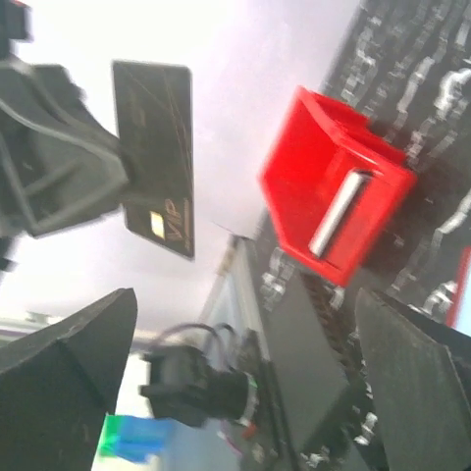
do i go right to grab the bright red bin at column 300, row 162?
yes
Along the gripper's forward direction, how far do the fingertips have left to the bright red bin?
31.5 centimetres
